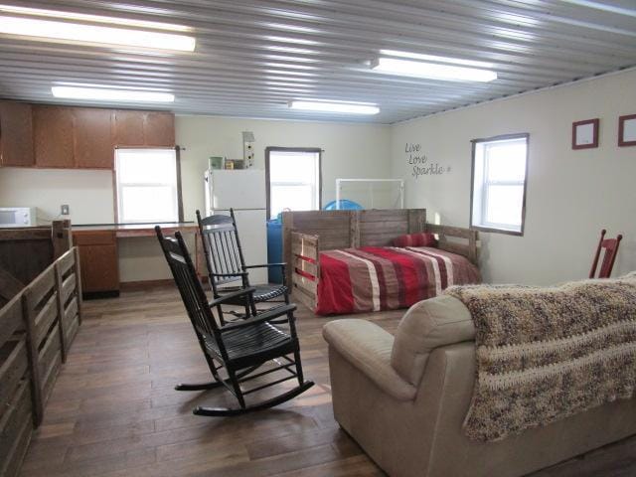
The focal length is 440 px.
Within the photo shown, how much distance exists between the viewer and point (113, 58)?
3.28 metres

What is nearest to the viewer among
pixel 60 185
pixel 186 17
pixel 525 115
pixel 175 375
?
pixel 186 17

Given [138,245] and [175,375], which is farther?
[138,245]

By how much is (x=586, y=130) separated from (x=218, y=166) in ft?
13.0

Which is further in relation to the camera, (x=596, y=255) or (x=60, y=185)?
(x=60, y=185)

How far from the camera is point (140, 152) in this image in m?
5.62

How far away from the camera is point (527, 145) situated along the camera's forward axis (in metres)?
4.51

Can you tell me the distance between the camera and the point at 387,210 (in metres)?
5.80

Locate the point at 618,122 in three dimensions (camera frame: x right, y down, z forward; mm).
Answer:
(2505, -965, 3684)

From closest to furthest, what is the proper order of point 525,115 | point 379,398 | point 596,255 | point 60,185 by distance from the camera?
point 379,398
point 596,255
point 525,115
point 60,185

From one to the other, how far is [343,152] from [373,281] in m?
2.75

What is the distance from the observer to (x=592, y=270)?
3.69m

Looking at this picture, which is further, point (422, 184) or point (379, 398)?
point (422, 184)

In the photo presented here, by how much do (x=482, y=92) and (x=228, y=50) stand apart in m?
2.77

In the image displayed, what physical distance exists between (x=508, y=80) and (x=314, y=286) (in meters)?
2.67

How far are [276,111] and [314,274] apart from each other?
2.34 metres

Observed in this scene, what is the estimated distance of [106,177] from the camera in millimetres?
5504

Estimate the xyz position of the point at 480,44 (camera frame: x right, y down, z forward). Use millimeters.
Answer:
(1118, -1337, 3043)

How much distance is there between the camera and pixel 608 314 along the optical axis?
173cm

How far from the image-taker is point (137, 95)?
14.9 feet

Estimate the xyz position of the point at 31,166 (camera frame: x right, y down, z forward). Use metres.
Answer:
(-3.24, -0.81, 5.00)

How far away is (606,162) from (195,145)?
461cm

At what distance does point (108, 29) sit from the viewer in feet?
8.91
